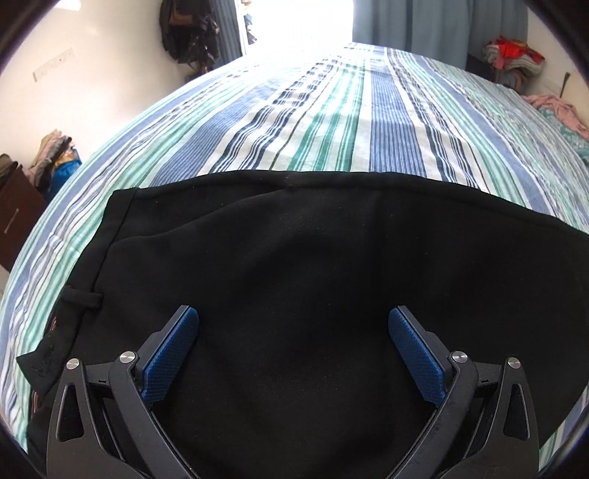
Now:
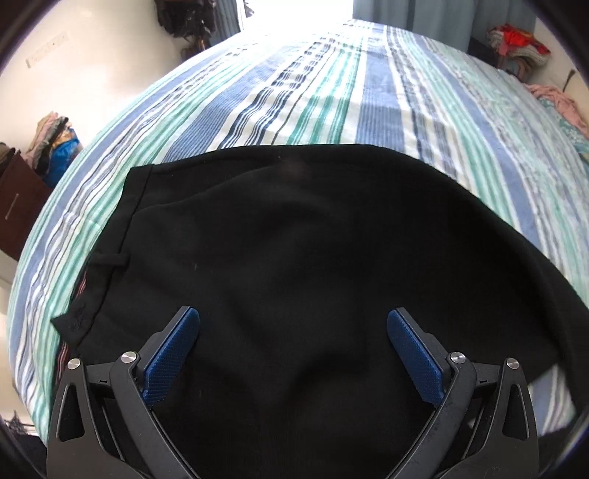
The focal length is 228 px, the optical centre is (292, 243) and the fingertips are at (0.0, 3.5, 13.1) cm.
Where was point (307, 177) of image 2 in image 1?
[315, 199]
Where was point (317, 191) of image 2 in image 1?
[328, 215]
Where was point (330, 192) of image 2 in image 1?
[344, 216]
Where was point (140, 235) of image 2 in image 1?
[114, 269]
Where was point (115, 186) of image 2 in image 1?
[100, 210]
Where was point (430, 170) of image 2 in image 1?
[456, 190]
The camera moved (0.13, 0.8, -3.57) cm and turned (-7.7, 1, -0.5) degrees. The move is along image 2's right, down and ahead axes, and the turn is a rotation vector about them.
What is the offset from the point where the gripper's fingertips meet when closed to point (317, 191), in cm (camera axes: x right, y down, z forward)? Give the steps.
Same point in image 1: (328, 215)
Lens distortion: small
Corrected for the turn = (328, 215) rotated by (7.7, -1, 0.5) degrees = (325, 184)
Parallax in x = 325 - 317 = 8 px, too small to triangulate
Depth by eye ~ 15.5 cm
Right of the camera = (x - centre x) * depth / focal length = (317 - 292) * 15.5 / 228 = 1.7 cm
Down from the camera = (y - centre y) * depth / focal length = (191 - 243) * 15.5 / 228 = -3.5 cm
From the fingertips = (right, down, depth) - fingertips = (1.7, -3.5, 15.5) - (0.0, 3.5, 13.1) = (1.7, -7.0, 2.4) cm
Between the fingers? no
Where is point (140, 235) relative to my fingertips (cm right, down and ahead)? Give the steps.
Same point in image 1: (114, 269)
Lens distortion: too large to triangulate
Depth by eye ~ 14.8 cm
Right of the camera ~ -11.7 cm
Down from the camera ~ -0.6 cm
From the fingertips = (right, down, depth) - fingertips = (-11.7, -0.6, 14.8) - (0.0, 3.5, 13.1) = (-11.7, -4.1, 1.7) cm
Between the fingers? no
